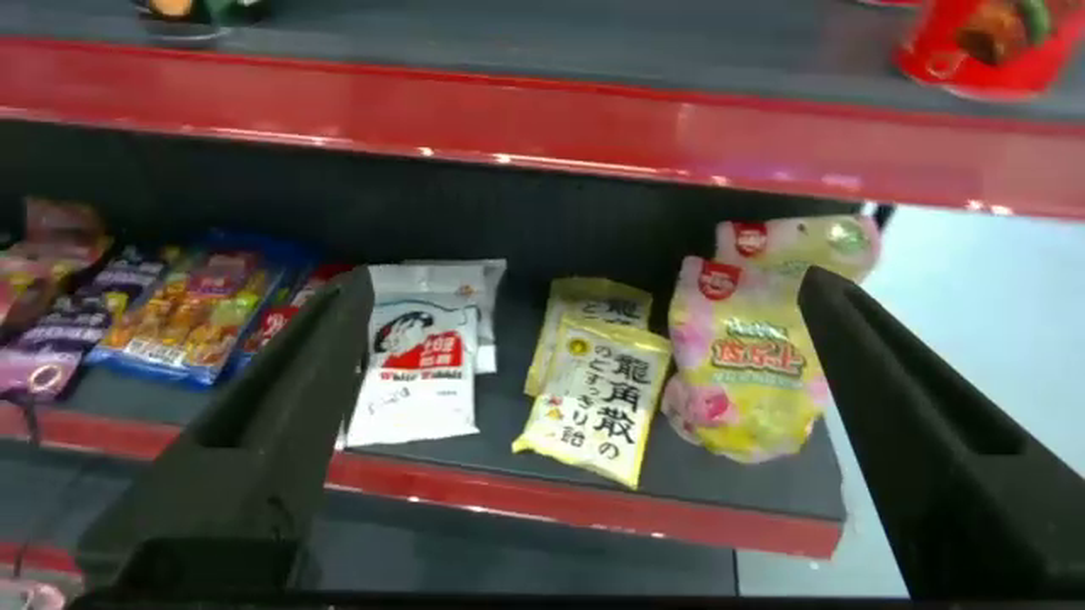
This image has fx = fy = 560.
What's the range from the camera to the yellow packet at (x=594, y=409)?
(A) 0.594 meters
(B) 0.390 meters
(A) 0.594 meters
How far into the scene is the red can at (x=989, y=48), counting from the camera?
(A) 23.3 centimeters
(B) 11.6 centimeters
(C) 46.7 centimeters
(A) 23.3 centimeters
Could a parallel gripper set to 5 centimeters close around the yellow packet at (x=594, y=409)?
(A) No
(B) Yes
(A) No
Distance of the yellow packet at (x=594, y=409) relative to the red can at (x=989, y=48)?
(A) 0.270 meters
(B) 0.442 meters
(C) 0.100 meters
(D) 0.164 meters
(B) 0.442 meters
